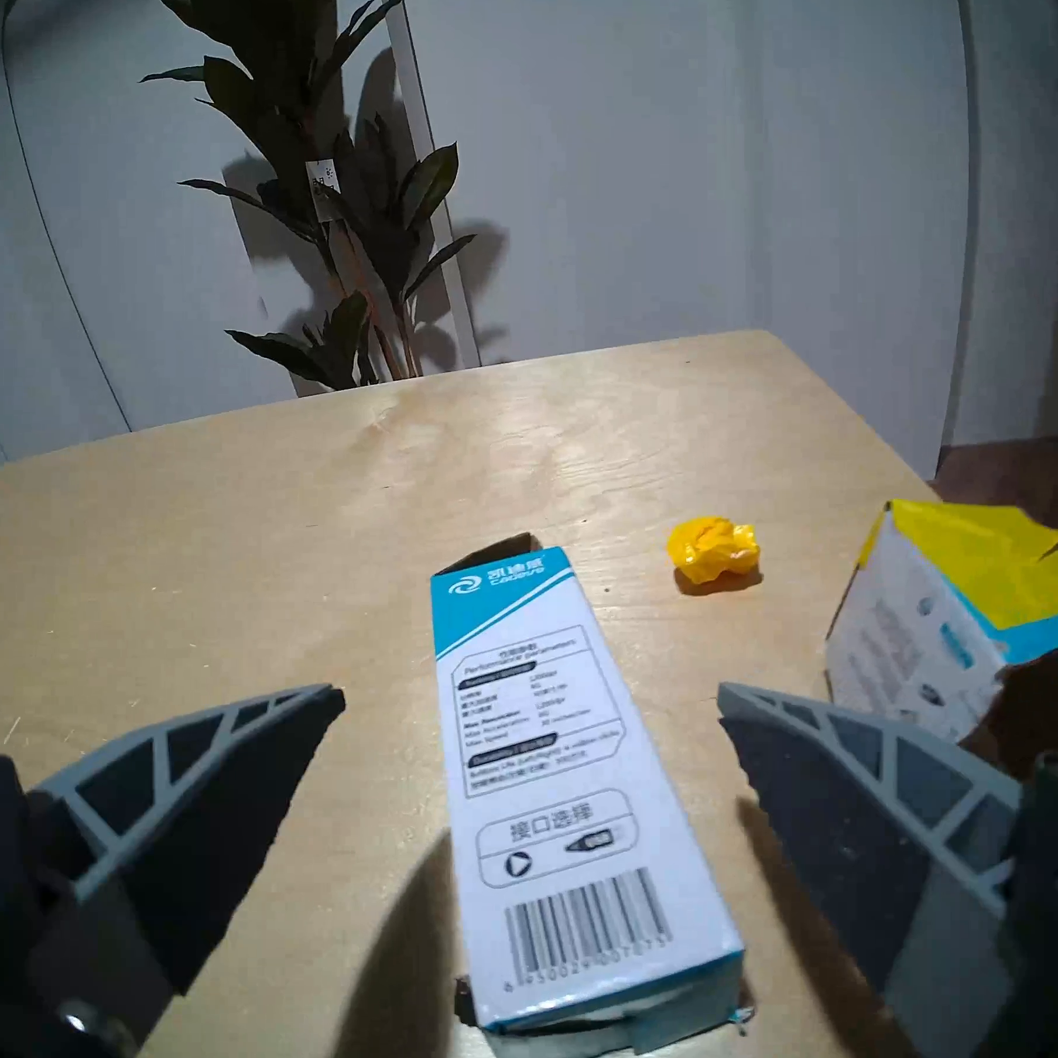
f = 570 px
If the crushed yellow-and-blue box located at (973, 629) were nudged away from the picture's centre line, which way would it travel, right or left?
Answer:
right
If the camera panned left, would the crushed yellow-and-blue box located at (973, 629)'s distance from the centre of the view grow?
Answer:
yes
